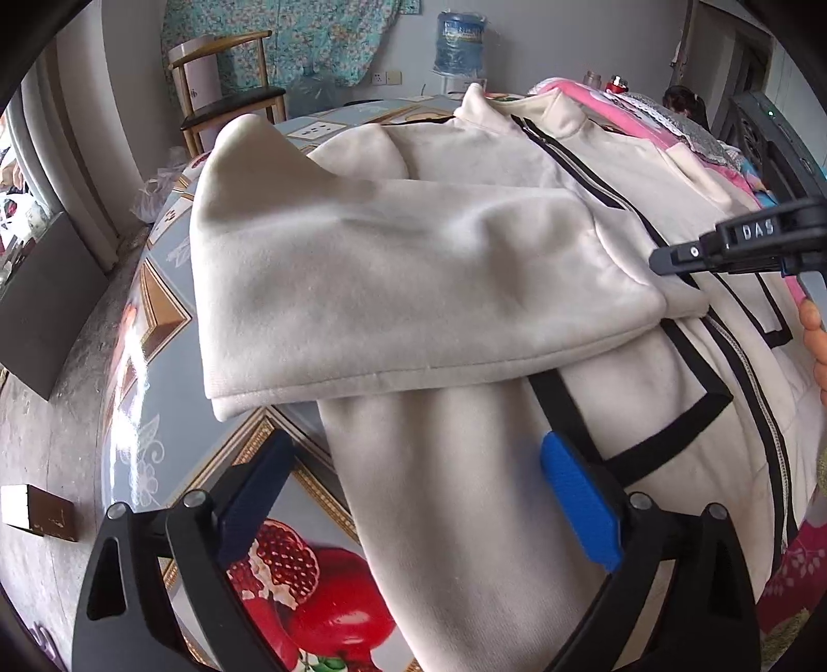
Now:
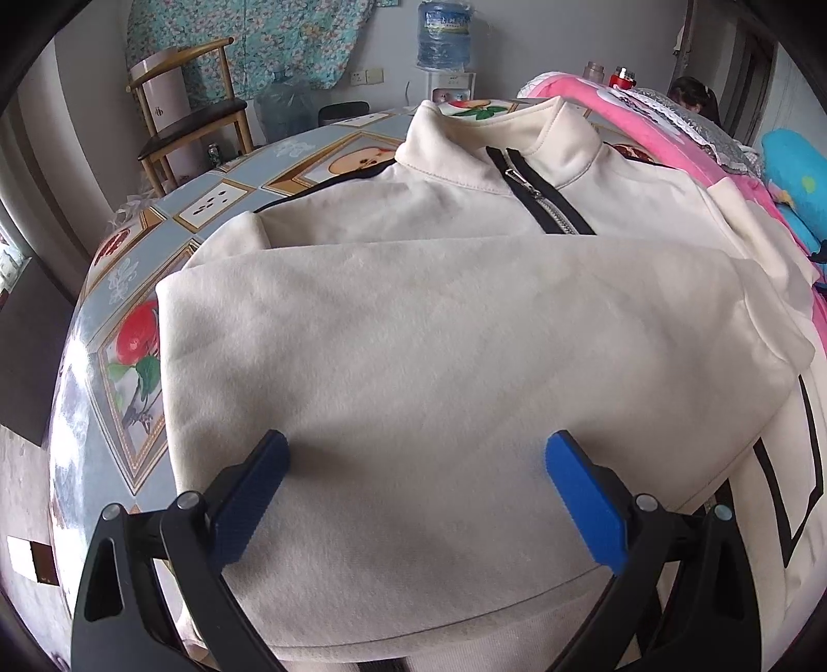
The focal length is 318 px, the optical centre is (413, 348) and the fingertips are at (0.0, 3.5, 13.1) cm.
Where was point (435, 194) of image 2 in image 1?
[483, 133]
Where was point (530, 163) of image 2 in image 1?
[538, 126]
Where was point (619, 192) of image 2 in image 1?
[597, 146]
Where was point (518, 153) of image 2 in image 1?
[530, 121]
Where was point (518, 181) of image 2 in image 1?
[532, 133]
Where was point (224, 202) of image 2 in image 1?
[328, 130]
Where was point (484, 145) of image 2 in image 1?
[509, 114]
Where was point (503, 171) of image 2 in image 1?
[522, 127]
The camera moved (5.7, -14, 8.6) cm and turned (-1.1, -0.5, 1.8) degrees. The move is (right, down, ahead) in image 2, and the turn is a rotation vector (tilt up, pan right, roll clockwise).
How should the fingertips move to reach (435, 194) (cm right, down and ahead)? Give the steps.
Match in image 1: (483, 133)
Lens distortion: too large to triangulate
Depth ≈ 19.1 cm
Right of the camera ≈ 1.5 cm
Down from the camera ≈ -10.1 cm
From the fingertips = (right, down, depth) - fingertips = (1.5, -10.1, 19.1) - (0.0, 3.5, 13.1) = (1.5, -13.6, 6.0) cm
Between the fingers? no
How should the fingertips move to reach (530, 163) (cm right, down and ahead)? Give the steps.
Match in image 1: (538, 126)
Lens distortion: too large to triangulate
Depth ≈ 21.7 cm
Right of the camera ≈ 9.6 cm
Down from the camera ≈ -15.3 cm
From the fingertips = (right, down, depth) - fingertips = (9.6, -15.3, 21.7) - (0.0, 3.5, 13.1) = (9.6, -18.8, 8.6) cm
Between the fingers? no
